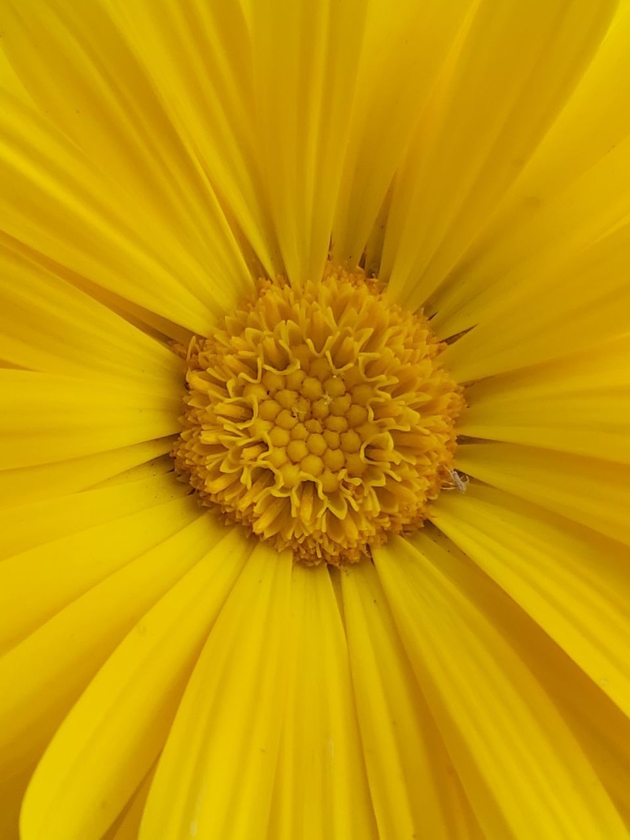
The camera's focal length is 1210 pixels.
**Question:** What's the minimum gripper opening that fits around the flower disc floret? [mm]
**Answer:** A gripper closing on the flower disc floret needs an opening of about 14 mm.

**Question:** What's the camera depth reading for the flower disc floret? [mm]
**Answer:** The flower disc floret appears at a camera distance of 62 mm.

